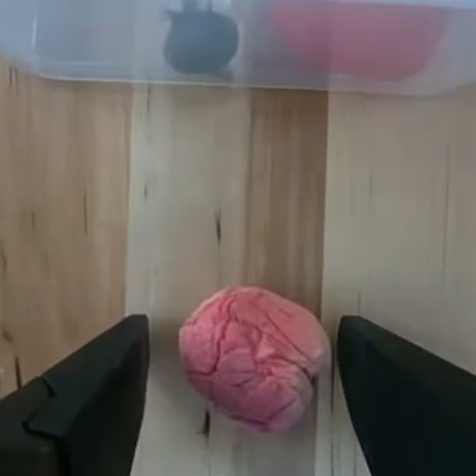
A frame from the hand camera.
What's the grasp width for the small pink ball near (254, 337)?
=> Approx. 0.03 metres.
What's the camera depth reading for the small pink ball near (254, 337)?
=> Approx. 0.09 metres.
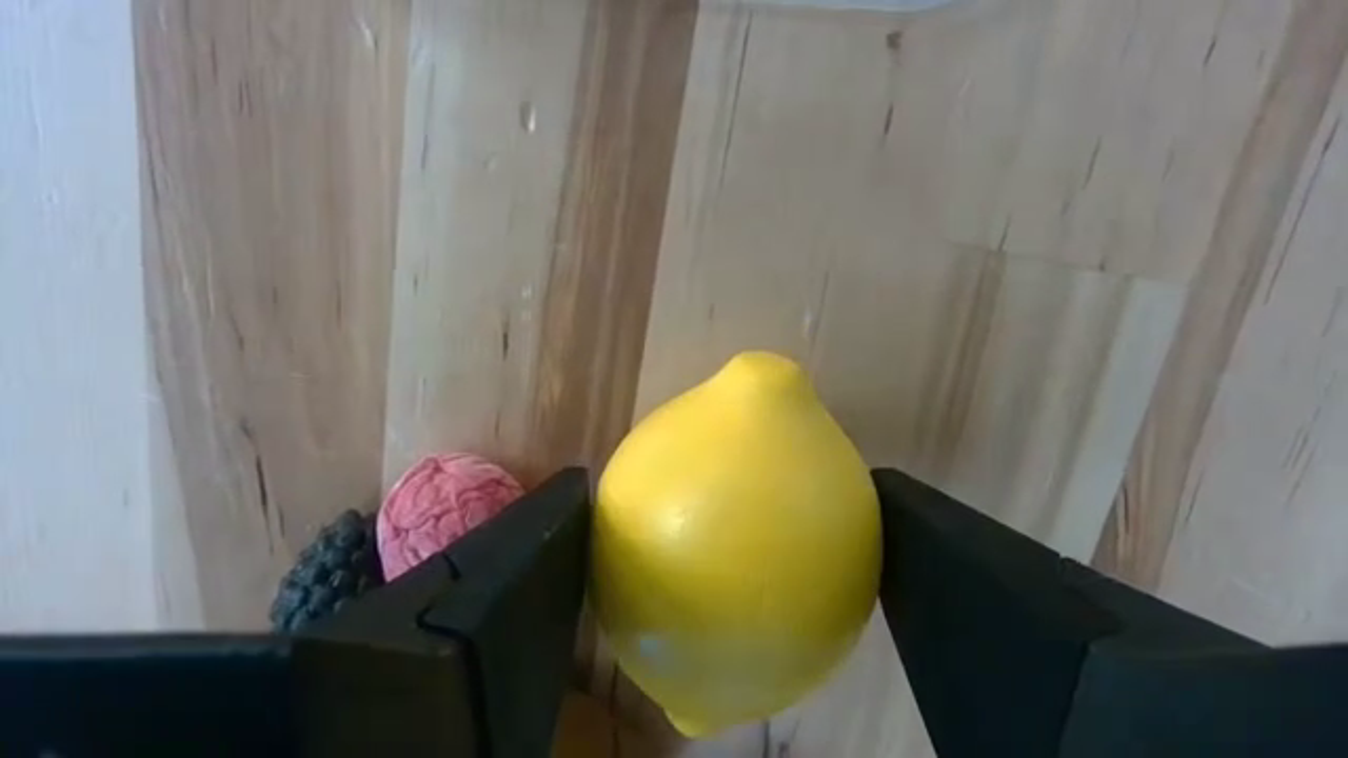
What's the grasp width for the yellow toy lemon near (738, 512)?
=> Approx. 0.04 metres.
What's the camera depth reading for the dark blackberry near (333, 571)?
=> Approx. 0.12 metres.
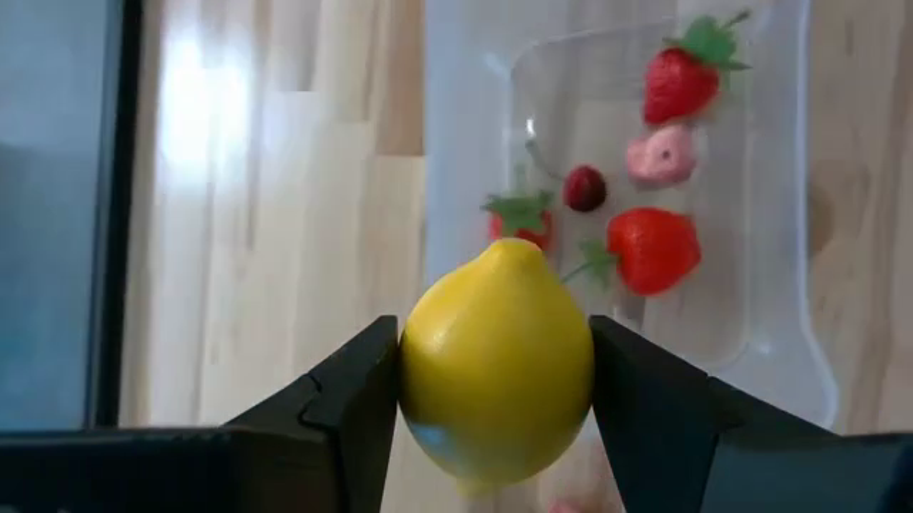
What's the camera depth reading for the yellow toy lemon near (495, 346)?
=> Approx. 0.09 metres.
